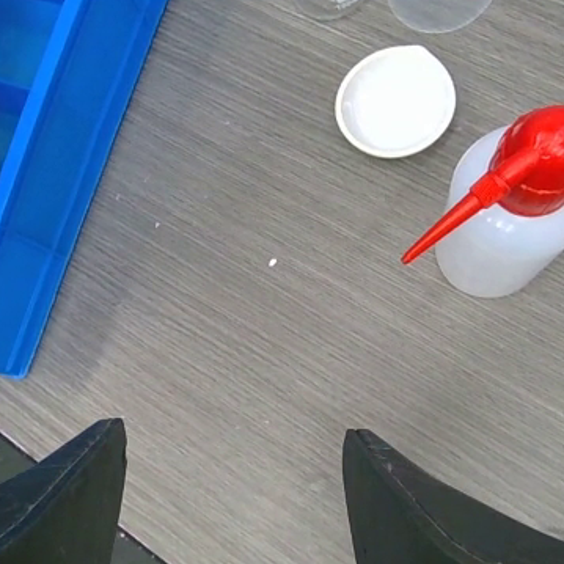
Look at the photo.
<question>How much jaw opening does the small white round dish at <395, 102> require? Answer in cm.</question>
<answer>6.6 cm</answer>
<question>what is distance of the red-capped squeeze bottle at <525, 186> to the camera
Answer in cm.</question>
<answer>21.6 cm</answer>
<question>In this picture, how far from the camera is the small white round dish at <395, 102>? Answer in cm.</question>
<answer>35.2 cm</answer>
